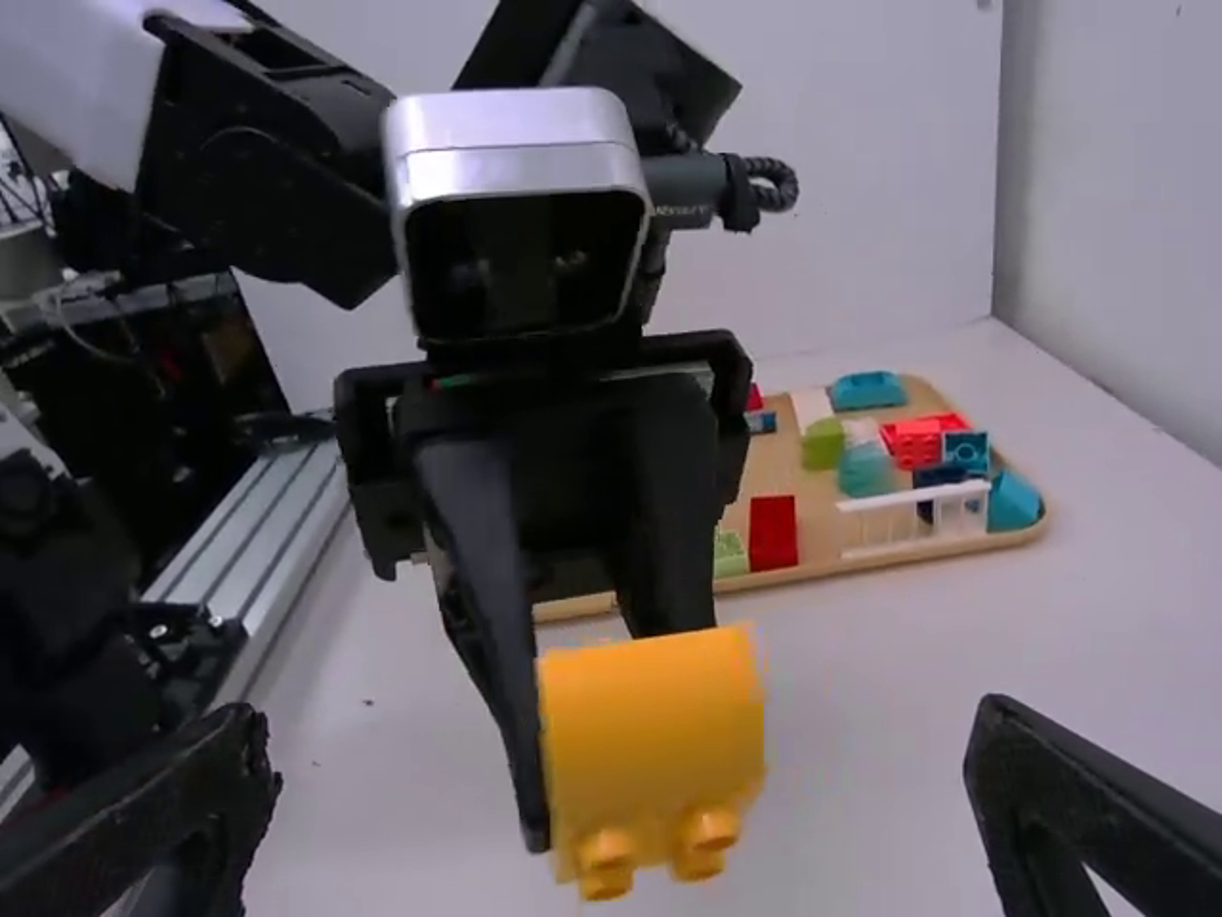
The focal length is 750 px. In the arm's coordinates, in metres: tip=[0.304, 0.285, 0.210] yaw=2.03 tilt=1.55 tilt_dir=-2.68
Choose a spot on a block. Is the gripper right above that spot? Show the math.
Block: at (653, 736)
Going straight down, the gripper lands at: (640, 828)
Error right in the image ≈ 0.004 m
Error up in the image ≈ 0.007 m
Image right, in the arm's axes = (cos(yaw), sin(yaw)) = (cos(2.03), sin(2.03)) = (-0.443, 0.896)
Image up, in the arm's axes = (-sin(yaw), cos(yaw)) = (-0.896, -0.443)
Move = error right * image right + error up * image up = 0.004 * (-0.443, 0.896) + 0.007 * (-0.896, -0.443) = (-0.008, 0.000) m
Target = tip + move = (0.304, 0.285) + (-0.008, 0.000) = (0.296, 0.285) m
Length of the move = sqrt((-0.008)^2 + 0.000^2) = 0.008 m
Lined up (within 0.02 m)? 0.008 < 0.02, so yes
